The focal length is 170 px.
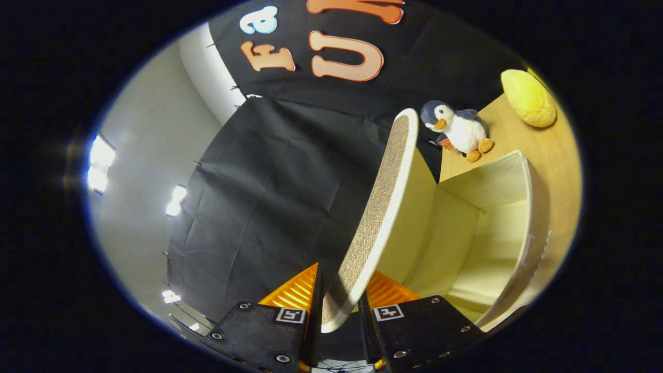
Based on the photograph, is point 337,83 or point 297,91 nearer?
point 337,83

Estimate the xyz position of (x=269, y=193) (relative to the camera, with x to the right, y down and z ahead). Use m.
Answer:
(-0.364, 0.002, 0.874)

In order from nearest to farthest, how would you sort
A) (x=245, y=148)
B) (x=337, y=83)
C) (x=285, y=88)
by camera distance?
(x=337, y=83) → (x=285, y=88) → (x=245, y=148)

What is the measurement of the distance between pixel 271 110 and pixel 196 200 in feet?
2.86

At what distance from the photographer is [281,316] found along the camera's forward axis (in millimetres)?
57

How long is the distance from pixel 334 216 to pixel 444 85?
2.746 ft

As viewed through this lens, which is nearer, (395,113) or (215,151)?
(395,113)

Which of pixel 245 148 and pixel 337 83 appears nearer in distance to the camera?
pixel 337 83

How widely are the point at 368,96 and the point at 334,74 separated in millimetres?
204

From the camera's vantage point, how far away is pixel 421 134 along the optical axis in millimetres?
754

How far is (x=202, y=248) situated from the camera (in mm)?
790

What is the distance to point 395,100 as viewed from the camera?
0.64 meters

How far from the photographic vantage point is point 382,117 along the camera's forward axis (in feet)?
2.59

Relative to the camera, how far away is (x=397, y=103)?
656 mm

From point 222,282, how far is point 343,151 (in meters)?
1.18

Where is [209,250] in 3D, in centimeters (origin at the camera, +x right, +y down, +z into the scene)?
(-79.6, 41.3, 79.0)

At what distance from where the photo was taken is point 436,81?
39.8cm

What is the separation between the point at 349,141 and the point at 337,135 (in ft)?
0.26

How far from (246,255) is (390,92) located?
1.18m

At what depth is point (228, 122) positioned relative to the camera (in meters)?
1.01

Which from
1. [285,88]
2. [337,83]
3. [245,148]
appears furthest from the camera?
[245,148]

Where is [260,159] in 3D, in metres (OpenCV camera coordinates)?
(-0.450, -0.227, 0.922)

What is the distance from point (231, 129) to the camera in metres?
0.99
